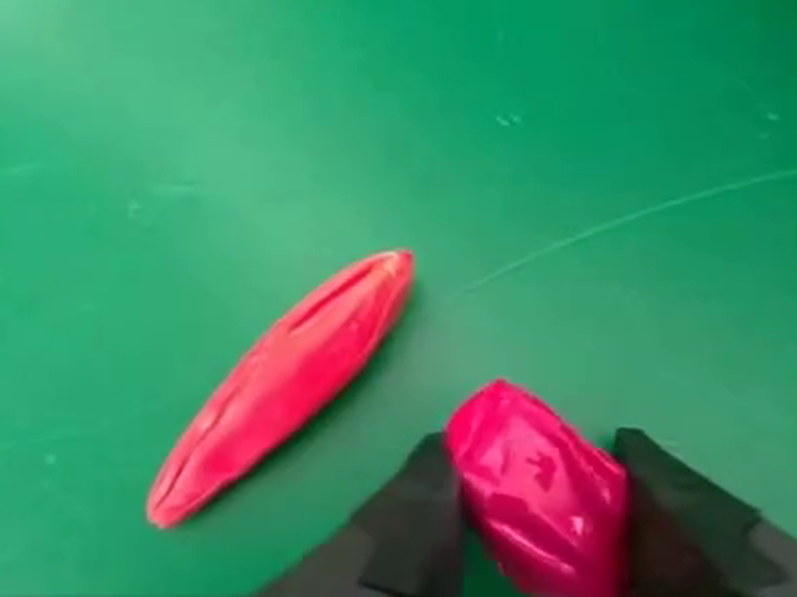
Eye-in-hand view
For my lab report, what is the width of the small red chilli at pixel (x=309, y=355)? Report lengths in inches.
0.6 inches
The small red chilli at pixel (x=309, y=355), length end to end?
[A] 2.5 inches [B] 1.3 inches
A
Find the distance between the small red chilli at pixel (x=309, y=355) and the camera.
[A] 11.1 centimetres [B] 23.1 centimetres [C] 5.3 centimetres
A
